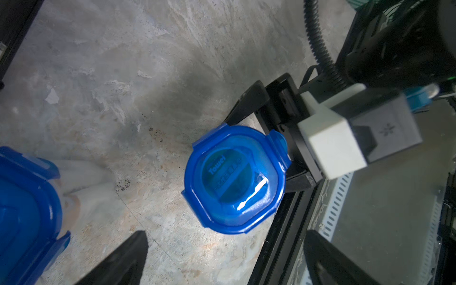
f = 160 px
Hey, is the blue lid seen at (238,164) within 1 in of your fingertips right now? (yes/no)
no
